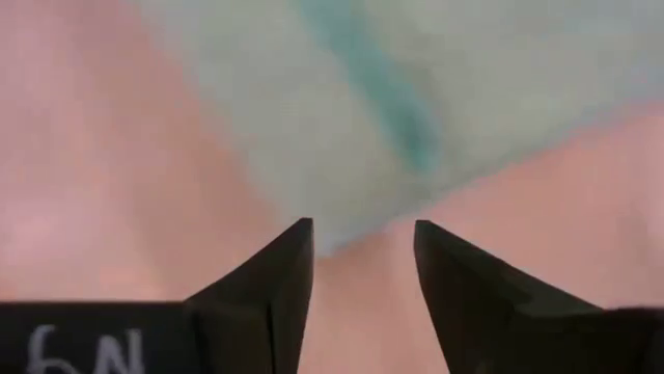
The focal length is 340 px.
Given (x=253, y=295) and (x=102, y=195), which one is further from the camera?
(x=102, y=195)

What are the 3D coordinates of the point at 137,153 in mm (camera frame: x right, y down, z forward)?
(-104, -19, 180)

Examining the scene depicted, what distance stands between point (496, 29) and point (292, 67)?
0.103 metres

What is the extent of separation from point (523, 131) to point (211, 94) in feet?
0.535

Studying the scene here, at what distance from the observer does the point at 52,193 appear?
0.185 m

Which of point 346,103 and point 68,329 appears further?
point 346,103

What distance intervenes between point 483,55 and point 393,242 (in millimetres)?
107

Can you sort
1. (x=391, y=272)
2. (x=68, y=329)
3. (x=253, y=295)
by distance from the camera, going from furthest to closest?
(x=391, y=272) > (x=253, y=295) > (x=68, y=329)

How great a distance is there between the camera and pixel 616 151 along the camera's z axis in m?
0.176

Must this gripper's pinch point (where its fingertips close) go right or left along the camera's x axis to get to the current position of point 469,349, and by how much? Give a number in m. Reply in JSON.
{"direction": "right", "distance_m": 0.019}

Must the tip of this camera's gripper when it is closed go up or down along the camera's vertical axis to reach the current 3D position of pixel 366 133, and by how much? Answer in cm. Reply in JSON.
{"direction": "up", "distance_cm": 4.7}

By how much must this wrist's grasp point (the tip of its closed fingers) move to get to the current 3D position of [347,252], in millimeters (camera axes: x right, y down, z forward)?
(-2, 17, 80)

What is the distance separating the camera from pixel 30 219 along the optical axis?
0.618ft

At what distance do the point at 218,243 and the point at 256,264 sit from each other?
12.3 centimetres

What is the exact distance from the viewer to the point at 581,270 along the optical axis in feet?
0.622

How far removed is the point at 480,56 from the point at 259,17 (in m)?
0.112

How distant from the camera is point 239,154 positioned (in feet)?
0.587

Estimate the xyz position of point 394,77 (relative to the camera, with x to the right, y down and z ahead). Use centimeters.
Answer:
(3.2, -5.6, 16.9)

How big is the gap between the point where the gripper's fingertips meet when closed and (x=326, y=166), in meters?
0.078

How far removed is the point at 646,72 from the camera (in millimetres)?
168

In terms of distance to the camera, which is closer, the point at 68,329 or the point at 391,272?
the point at 68,329

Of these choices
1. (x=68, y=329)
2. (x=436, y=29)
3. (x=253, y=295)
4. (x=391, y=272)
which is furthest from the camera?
(x=391, y=272)

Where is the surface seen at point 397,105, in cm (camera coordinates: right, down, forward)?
(3.4, -4.3, 17.2)

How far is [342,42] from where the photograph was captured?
16.6 centimetres

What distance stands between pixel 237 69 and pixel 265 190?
0.210ft

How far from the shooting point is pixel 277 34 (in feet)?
0.546

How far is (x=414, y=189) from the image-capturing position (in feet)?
0.594
